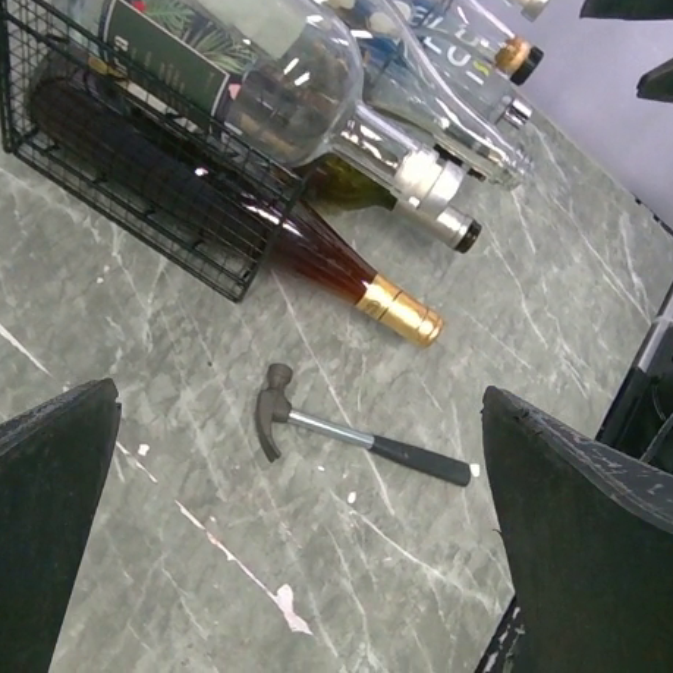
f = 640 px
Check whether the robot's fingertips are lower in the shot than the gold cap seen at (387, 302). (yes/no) Yes.
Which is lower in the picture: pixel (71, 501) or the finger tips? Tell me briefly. In the picture, pixel (71, 501) appears lower than the finger tips.
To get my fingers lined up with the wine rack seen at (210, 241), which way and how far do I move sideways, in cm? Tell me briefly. Close to 7.6 centimeters left.
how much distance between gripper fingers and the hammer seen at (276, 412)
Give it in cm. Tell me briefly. roughly 27.9 centimeters
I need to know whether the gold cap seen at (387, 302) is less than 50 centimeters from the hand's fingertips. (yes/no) Yes
